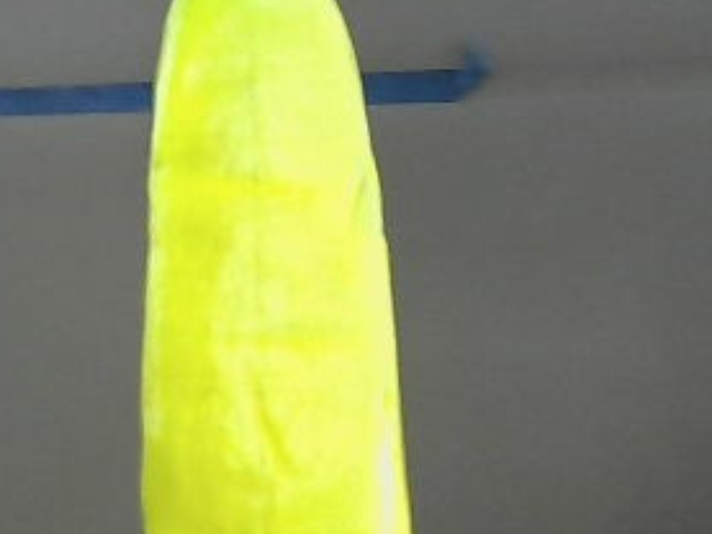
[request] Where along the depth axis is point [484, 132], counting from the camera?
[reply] 14.3 in or so.
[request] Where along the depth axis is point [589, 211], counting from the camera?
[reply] 13.9 in or so.
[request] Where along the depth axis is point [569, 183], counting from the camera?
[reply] 14.0 in or so.
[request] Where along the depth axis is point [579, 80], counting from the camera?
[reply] 14.0 in or so.
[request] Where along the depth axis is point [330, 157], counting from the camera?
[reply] 6.0 in or so.
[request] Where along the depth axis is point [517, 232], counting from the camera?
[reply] 14.1 in or so.
